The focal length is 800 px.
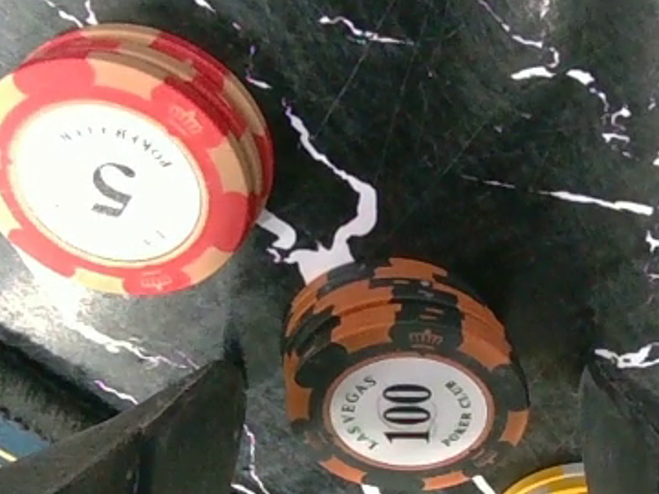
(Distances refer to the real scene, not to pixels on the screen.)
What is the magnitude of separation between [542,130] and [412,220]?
2.6cm

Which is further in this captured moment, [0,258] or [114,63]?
[0,258]

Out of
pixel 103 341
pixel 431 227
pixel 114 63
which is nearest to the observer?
pixel 114 63

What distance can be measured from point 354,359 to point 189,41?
2.05 inches

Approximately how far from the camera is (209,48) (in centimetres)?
11.8

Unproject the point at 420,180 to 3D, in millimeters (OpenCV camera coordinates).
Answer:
(15, -11, 126)

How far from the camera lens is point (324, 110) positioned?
0.12 m

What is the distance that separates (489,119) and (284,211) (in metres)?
0.04

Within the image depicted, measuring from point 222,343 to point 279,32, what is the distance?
2.40 inches

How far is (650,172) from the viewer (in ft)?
0.40

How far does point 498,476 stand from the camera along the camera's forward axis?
0.17 m

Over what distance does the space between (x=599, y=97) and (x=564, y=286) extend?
3.6 centimetres

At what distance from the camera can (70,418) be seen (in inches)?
6.25

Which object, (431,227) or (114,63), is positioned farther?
(431,227)

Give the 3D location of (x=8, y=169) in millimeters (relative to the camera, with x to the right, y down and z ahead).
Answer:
(-45, -11, 121)

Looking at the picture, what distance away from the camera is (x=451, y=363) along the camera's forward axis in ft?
0.40

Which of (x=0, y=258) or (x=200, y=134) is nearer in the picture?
(x=200, y=134)

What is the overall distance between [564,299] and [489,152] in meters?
0.03

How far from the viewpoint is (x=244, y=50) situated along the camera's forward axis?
0.12 metres

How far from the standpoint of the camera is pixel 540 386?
0.492ft

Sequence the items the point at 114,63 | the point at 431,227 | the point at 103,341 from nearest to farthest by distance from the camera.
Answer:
the point at 114,63, the point at 431,227, the point at 103,341

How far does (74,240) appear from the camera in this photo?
128 mm

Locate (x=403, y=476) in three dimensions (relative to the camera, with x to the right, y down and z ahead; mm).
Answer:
(13, 41, 138)
